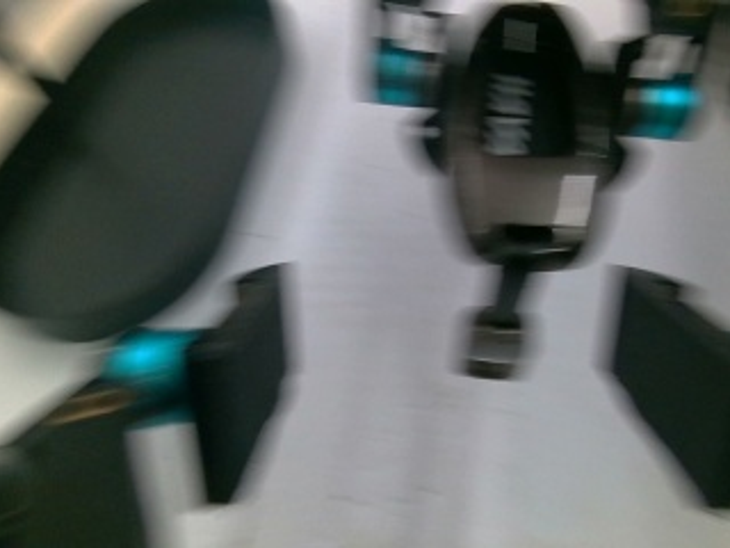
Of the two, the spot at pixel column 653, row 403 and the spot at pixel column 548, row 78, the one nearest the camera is the spot at pixel column 653, row 403.
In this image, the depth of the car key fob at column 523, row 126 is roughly 125 millimetres.
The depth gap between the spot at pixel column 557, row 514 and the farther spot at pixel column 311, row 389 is 41 millimetres.
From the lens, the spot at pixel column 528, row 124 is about 125 millimetres away.
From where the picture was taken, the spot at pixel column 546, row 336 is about 242 millimetres away.
